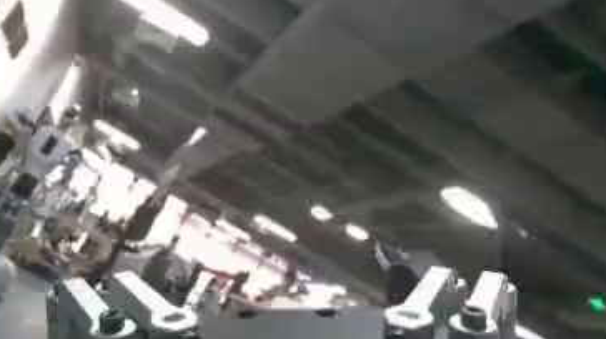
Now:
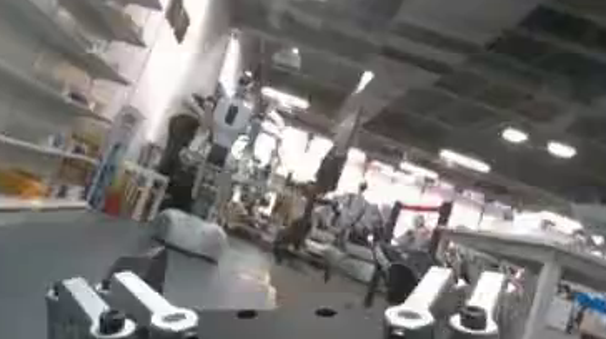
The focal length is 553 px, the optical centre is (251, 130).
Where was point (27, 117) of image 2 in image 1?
out of view
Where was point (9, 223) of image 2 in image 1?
out of view
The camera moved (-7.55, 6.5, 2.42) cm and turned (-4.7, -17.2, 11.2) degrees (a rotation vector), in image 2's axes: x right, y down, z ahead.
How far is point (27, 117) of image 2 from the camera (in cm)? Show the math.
Match in image 1: out of view, so can't triangulate
Estimated depth: about 345.4 cm
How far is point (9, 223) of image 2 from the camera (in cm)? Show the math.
Match in image 1: out of view, so can't triangulate
Estimated depth: about 308.6 cm
